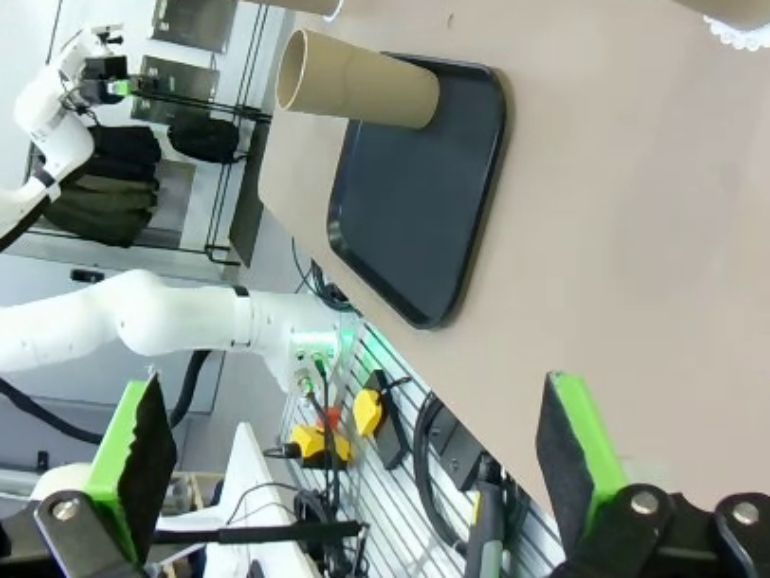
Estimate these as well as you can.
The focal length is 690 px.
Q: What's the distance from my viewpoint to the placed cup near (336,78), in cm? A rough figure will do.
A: Roughly 66 centimeters.
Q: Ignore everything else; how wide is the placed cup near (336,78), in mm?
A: Best guess: 69 millimeters.
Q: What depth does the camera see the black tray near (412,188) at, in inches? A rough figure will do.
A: About 29 inches.
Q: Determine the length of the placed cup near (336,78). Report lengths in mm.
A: around 172 millimeters
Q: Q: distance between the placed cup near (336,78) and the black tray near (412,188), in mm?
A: Best guess: 158 millimeters.
